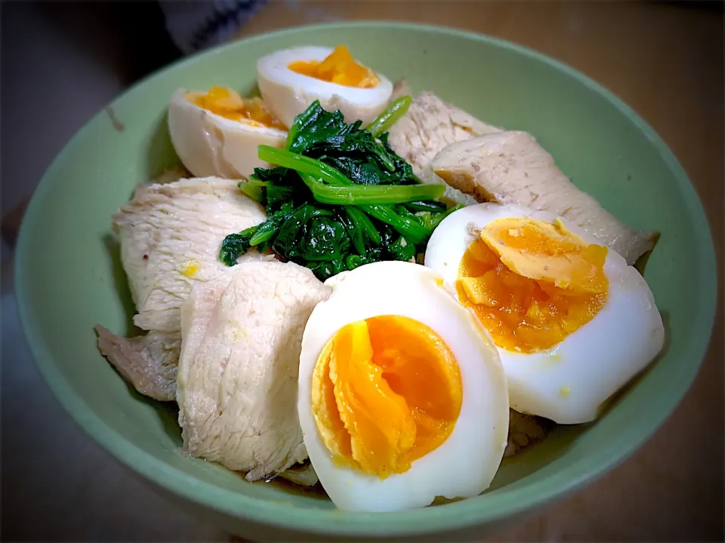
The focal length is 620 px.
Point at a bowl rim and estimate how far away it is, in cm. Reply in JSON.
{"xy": [400, 518], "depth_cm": 11.5}
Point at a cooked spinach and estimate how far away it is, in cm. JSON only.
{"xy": [337, 197], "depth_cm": 17.0}
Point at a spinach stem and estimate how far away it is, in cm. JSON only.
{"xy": [344, 184], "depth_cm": 17.6}
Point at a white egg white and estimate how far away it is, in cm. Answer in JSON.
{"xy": [476, 380], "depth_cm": 13.5}
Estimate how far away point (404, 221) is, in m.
0.176
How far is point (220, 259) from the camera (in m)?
0.169
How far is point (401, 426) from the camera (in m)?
0.130
